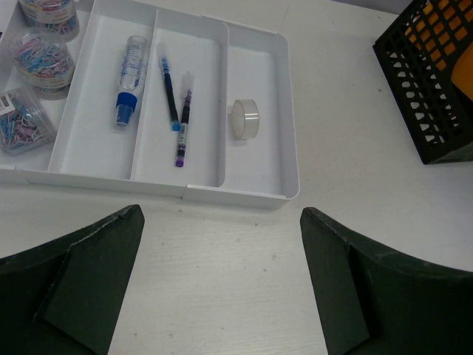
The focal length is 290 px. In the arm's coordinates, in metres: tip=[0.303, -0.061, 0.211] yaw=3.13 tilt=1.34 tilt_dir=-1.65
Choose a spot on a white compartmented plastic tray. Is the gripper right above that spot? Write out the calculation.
White compartmented plastic tray: pixel (290, 133)
Spot straight below the gripper: (176, 268)
Error right in the image ≈ 0.131 m
Error up in the image ≈ 0.177 m
Image right, in the arm's axes = (cos(yaw), sin(yaw)) = (cos(3.13), sin(3.13)) = (-1.000, 0.012)
Image up, in the arm's axes = (-sin(yaw), cos(yaw)) = (-0.012, -1.000)
Move = error right * image right + error up * image up = 0.131 * (-1.000, 0.012) + 0.177 * (-0.012, -1.000) = (-0.133, -0.175) m
Goal = tip + move = (0.303, -0.061) + (-0.133, -0.175) = (0.170, -0.236) m
Length of the move = sqrt((-0.133)^2 + (-0.175)^2) = 0.220 m
Lined up (within 0.02 m)? 0.220 >= 0.02, so no
